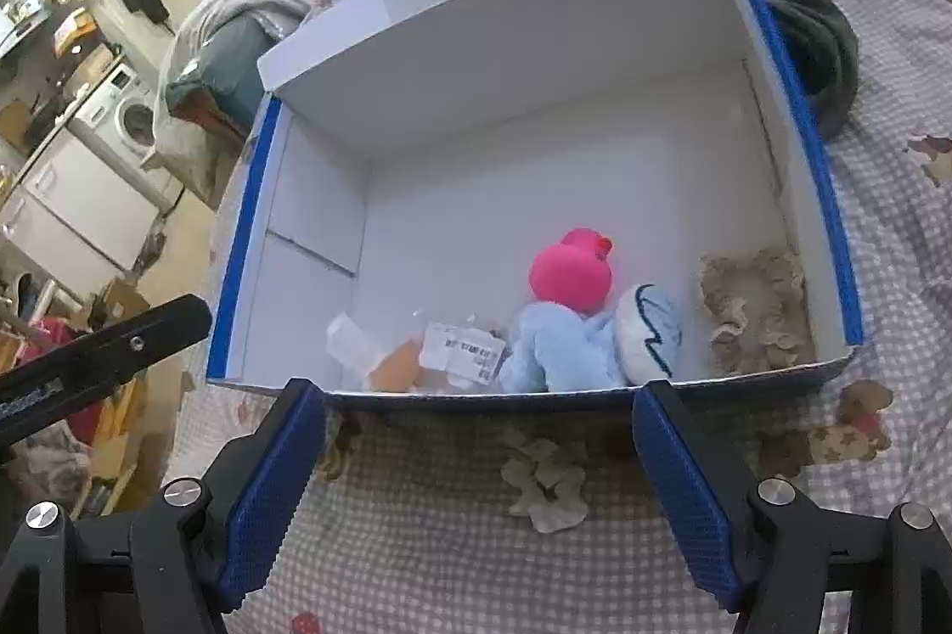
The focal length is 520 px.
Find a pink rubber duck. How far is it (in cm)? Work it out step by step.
Position in the image: (573, 276)
Edges: (537, 255), (611, 280)
Apparent size = sqrt((611 - 537)^2 + (280 - 255)^2) = 78 px
Actual size ≈ 4.3 cm
Depth = focal length * actual size / apparent size = 520 * 4.3 / 78 = 28.7 cm
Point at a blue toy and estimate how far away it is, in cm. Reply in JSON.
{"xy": [560, 349], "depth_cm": 23.2}
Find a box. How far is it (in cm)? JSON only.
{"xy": [583, 62], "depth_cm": 32.9}
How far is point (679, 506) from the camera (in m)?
0.082
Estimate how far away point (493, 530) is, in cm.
25.0
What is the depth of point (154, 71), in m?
2.626
